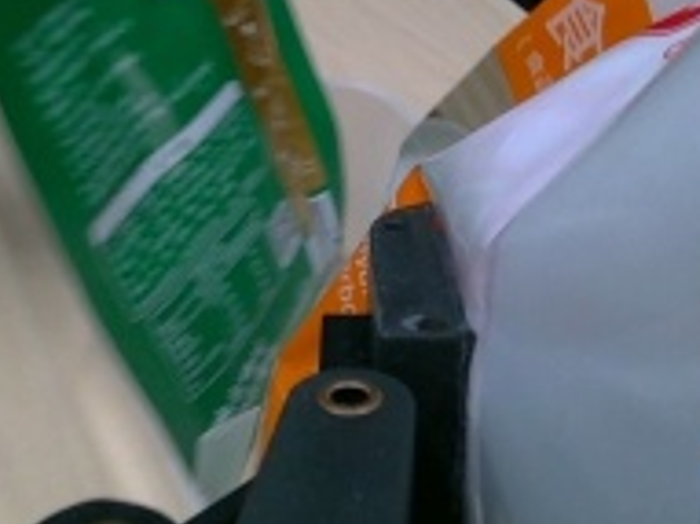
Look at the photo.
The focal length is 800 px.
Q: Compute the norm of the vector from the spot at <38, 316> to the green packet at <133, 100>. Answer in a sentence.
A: It comes to 15.3 cm.
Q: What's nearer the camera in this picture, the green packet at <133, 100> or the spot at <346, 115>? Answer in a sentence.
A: The green packet at <133, 100> sits closer.
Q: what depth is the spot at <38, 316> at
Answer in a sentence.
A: It's 34.4 cm away.
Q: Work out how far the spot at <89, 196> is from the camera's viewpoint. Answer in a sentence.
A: I'd estimate 21.3 cm.
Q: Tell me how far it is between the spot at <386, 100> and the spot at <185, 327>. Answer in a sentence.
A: It comes to 13.7 cm.
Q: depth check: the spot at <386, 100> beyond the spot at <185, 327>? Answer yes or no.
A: yes
